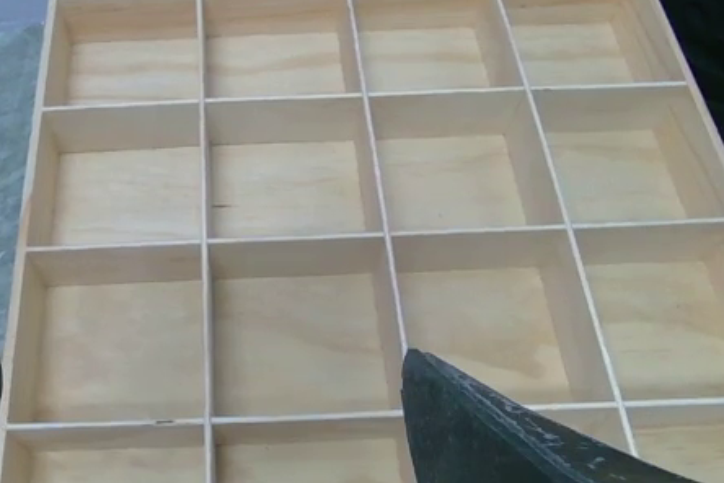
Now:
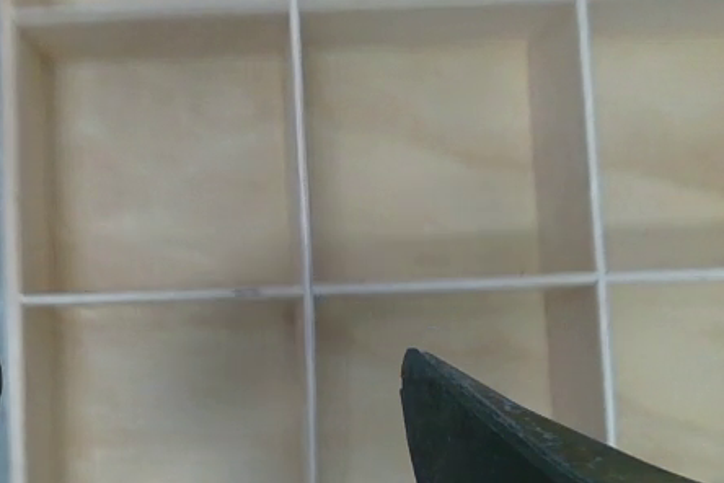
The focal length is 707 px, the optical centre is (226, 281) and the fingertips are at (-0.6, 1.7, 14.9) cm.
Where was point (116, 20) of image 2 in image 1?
[93, 250]
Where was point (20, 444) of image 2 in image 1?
out of view
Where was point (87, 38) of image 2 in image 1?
[73, 266]
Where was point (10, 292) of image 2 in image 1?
[0, 421]
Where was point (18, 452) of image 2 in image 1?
out of view
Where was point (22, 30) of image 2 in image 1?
[29, 255]
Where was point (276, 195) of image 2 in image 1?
[197, 370]
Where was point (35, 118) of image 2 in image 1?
[31, 319]
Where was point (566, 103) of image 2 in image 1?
[396, 307]
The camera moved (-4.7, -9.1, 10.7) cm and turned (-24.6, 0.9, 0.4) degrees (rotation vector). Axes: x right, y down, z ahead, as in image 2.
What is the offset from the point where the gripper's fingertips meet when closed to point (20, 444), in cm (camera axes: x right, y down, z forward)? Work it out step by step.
Same point in image 1: out of view, so can't triangulate
Estimated depth ≈ 26.3 cm
Right of the camera = (x - centre x) × depth / focal length = (20 - 226) × 26.3 / 707 = -7.7 cm
Down from the camera = (y - centre y) × depth / focal length = (444 - 281) × 26.3 / 707 = 6.1 cm
Offset = (right, down, depth) - fingertips = (-7.7, 6.1, 26.3) - (-0.6, 1.7, 14.9) = (-7.1, 4.4, 11.4) cm
Is that point where the fingertips would close? no
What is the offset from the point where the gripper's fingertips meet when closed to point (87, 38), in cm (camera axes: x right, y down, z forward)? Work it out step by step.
Same point in image 1: (73, 266)
Lens distortion: small
With the camera's turn undone = (73, 266) rotated by (24.6, -0.9, -0.4) degrees = (42, -60)
Parallax in y = -60 - 38 = -98 px
Pixels from centre = -60 - 281 = -341 px
Depth = (focal length × move down - pixels from centre × move ahead) / parallax = (707 × (-9.1) - (-341) × 10.7) / (-98) = (-6433.7 - (-3648.7)) / (-98) = -2785 / (-98) = 28.4 cm
Right of the camera = (x - centre x) × depth / focal length = (87 - 226) × 28.4 / 707 = -5.6 cm
Down from the camera = (y - centre y) × depth / focal length = (38 - 281) × 28.4 / 707 = -9.8 cm
Offset = (right, down, depth) - fingertips = (-5.6, -9.8, 28.4) - (-0.6, 1.7, 14.9) = (-5.0, -11.5, 13.5) cm
Is that point where the fingertips would close? no
